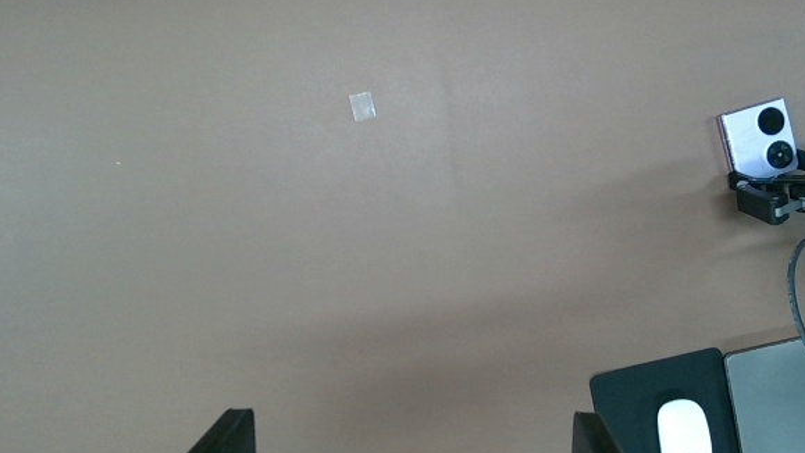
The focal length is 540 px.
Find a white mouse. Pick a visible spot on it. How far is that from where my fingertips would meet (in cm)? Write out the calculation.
Where the fingertips would meet: pixel (415, 423), depth ≈ 16.4 cm
White mouse: pixel (684, 432), depth ≈ 62.7 cm
Forward = object depth − fingertip depth = 62.7 − 16.4 = 46.3 cm
Right of the fingertips ≈ 28.6 cm
Down from the fingertips ≈ 18.7 cm
Straight-line distance = √(forward² + right² + down²) = √(46.3² + 28.6² + 18.7²) = 57.5 cm
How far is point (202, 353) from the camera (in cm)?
61.2
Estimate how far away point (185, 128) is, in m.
0.598
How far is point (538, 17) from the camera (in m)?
0.605
